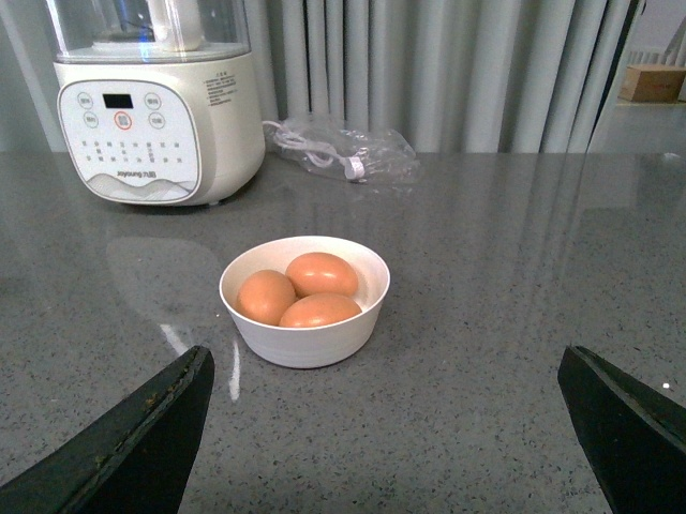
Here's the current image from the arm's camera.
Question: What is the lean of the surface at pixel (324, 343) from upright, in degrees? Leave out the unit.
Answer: 15

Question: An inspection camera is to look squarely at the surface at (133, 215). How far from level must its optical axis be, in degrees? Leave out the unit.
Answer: 90

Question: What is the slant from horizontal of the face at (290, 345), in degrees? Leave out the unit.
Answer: 75

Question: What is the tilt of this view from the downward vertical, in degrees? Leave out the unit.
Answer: 60

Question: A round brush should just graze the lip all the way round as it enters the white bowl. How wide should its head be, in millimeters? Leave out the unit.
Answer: 110

